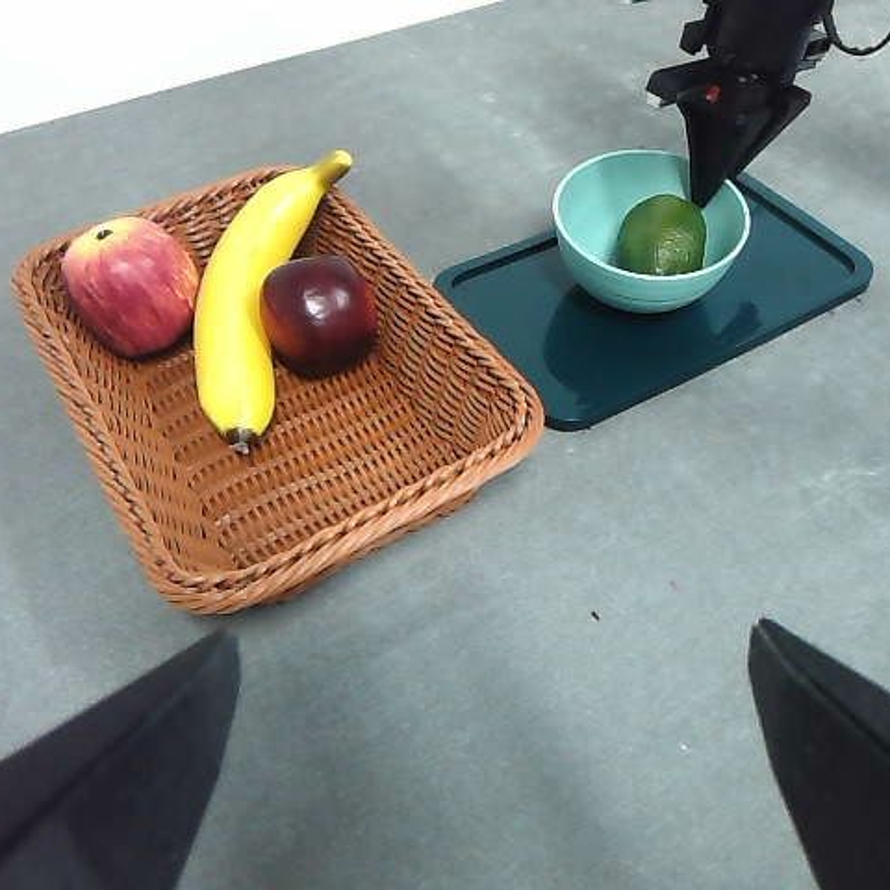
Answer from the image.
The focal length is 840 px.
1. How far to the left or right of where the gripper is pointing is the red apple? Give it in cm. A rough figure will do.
It's 20 cm left.
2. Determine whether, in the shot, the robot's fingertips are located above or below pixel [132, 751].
The robot's fingertips appear above pixel [132, 751] in the shot.
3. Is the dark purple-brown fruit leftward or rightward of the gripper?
My answer: left.
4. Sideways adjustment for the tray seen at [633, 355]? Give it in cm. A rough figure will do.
My estimate is 8 cm right.
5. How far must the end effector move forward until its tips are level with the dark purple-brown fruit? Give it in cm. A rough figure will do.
Around 35 cm to go.
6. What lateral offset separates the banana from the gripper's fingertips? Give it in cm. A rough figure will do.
15 cm left.
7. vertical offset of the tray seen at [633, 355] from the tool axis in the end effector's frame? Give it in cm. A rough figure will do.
It's 6 cm down.
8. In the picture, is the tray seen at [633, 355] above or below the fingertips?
The tray seen at [633, 355] appears above the fingertips in the picture.
